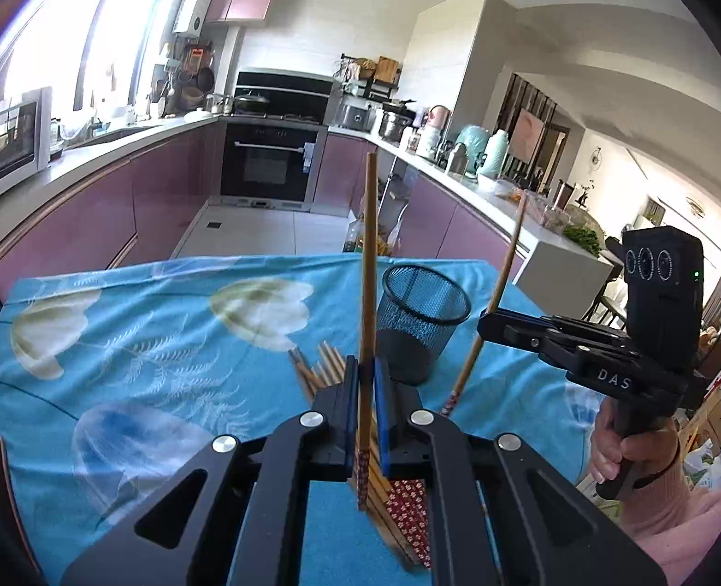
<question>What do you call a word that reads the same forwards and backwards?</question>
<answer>A word that reads the same in both directions is called a palindrome.</answer>
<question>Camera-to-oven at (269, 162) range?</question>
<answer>2011 mm</answer>
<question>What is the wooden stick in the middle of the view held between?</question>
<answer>The two black gripper jaws</answer>
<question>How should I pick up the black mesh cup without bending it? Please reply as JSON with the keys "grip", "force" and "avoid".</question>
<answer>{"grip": "hold it by the rim or around its sides", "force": "gentle", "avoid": "squeezing the thin mesh walls hard"}</answer>
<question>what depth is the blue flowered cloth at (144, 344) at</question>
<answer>218 mm</answer>
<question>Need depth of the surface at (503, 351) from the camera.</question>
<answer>352 mm</answer>
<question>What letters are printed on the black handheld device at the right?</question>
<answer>The white letters "DAS" are printed on it.</answer>
